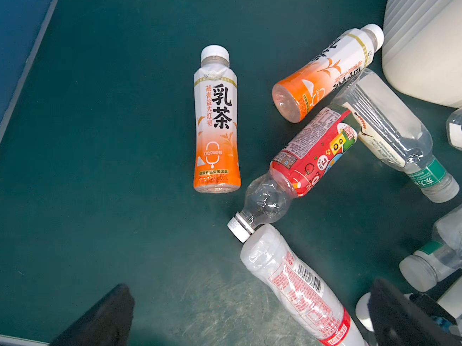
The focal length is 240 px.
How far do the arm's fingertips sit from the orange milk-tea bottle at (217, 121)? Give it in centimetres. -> The gap is 22.4 centimetres.
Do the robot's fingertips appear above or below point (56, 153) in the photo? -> In the photo, the robot's fingertips are below point (56, 153).
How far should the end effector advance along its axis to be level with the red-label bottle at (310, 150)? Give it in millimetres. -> 202 millimetres ahead.
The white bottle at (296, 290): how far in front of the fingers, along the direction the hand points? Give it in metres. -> Close to 0.114 metres.
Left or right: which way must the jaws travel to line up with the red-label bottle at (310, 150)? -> Easy: right.
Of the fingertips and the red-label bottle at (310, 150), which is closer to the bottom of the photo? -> The fingertips are closer to the bottom edge than the red-label bottle at (310, 150).
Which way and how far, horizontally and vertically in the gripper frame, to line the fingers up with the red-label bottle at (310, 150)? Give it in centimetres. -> Shift 8.0 centimetres right and 4.3 centimetres down.
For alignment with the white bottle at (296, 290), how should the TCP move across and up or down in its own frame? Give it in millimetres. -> You'd move 56 millimetres right and 164 millimetres down.
